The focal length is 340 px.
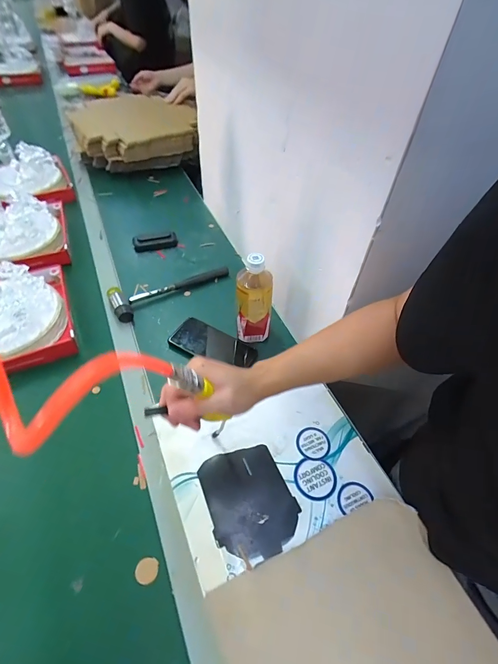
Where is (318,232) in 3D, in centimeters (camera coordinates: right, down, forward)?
(11.6, -16.6, 55.9)

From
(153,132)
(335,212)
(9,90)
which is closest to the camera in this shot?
(335,212)

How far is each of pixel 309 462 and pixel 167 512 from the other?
0.224 m

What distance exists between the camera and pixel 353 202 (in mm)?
478

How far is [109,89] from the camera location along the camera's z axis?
154.2 centimetres

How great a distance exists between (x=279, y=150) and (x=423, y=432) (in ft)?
1.550

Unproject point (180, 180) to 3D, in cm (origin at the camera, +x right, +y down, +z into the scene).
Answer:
(-21.3, -47.1, 104.8)

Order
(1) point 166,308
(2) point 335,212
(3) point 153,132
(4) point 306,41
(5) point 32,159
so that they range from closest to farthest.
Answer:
1. (4) point 306,41
2. (2) point 335,212
3. (1) point 166,308
4. (5) point 32,159
5. (3) point 153,132

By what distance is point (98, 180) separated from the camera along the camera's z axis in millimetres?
1034

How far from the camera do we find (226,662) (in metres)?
0.389

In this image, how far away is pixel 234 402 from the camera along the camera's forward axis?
38.1 centimetres

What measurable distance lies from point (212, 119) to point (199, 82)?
0.409 ft

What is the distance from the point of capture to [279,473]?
525 millimetres

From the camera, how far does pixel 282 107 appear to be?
0.484m

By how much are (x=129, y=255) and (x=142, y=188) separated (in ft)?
1.086

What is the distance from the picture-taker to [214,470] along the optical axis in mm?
522

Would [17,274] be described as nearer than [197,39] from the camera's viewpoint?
Yes

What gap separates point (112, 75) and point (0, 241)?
4.382 feet

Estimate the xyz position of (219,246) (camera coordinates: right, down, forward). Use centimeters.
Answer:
(-7.7, -22.3, 87.8)

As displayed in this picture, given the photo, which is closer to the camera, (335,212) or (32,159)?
(335,212)

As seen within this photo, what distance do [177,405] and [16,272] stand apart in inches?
21.04

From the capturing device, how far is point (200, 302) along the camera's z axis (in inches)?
30.00
